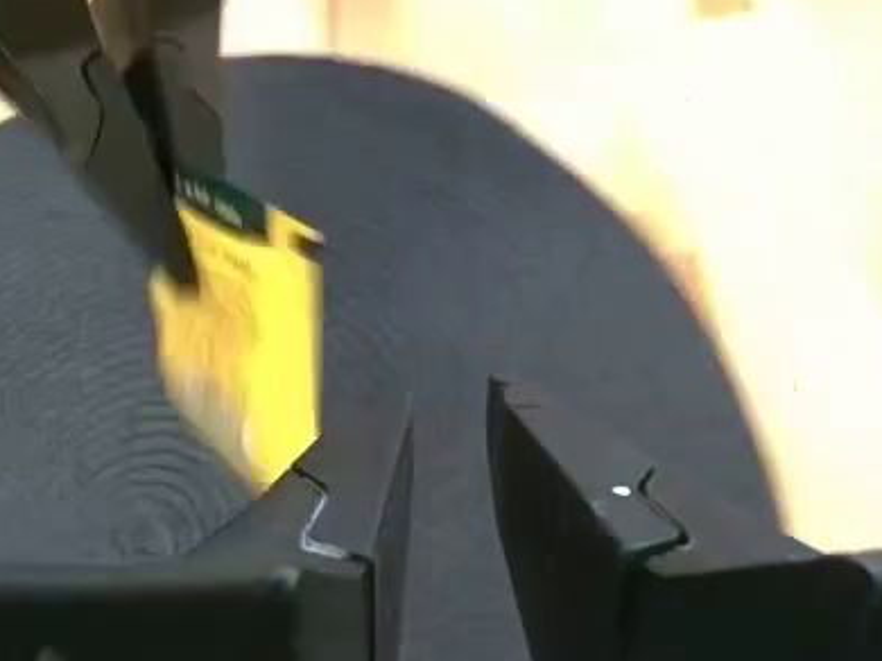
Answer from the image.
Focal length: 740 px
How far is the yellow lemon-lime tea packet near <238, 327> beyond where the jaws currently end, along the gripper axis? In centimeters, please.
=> 4.0 cm
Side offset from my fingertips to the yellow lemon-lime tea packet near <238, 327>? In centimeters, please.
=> Left 4.1 cm
